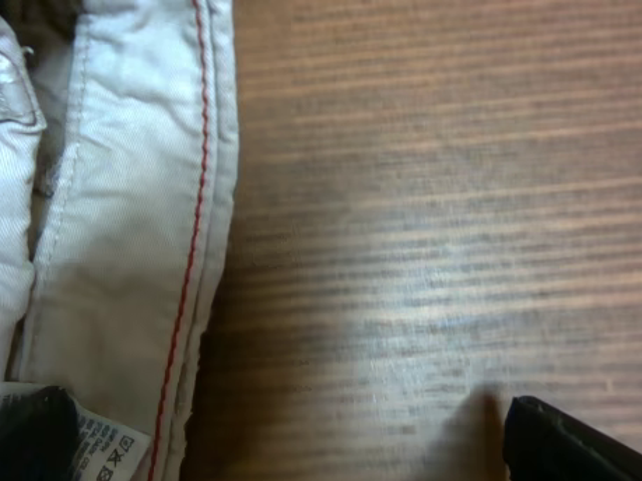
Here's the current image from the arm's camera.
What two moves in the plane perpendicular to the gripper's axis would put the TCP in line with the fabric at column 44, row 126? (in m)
Left by 0.052 m, up by 0.054 m.
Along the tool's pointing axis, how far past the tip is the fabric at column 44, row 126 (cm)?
Approximately 2.8 cm.
